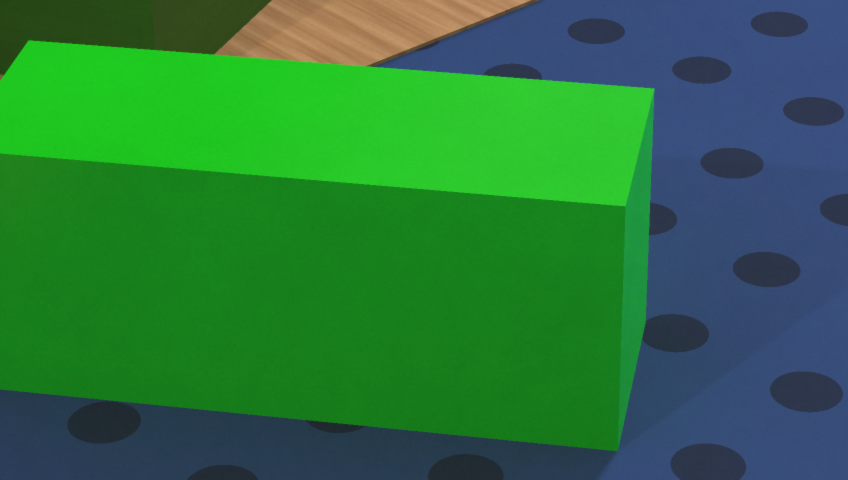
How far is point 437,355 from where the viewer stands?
535mm

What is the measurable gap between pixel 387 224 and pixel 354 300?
0.020m

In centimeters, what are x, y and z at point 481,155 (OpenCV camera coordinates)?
(1.2, -1.7, 52.6)

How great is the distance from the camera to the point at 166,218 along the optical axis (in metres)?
0.530

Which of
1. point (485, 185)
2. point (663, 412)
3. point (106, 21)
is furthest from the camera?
point (106, 21)

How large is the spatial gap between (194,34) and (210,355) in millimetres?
154

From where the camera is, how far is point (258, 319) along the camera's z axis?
0.539 m

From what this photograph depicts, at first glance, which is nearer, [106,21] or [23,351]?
[23,351]

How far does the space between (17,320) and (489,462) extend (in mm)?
103

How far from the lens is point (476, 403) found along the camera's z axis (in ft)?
1.768

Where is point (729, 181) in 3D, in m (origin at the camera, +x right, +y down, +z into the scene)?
(0.074, -0.014, 0.633)

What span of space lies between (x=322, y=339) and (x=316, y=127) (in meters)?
0.043

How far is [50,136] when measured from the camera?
535mm

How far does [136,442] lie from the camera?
0.543 meters

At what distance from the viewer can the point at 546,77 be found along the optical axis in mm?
680

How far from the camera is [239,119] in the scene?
541 mm

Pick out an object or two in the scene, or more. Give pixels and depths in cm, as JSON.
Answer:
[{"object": "block", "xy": [324, 241], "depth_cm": 52.6}]

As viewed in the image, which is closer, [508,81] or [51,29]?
[508,81]
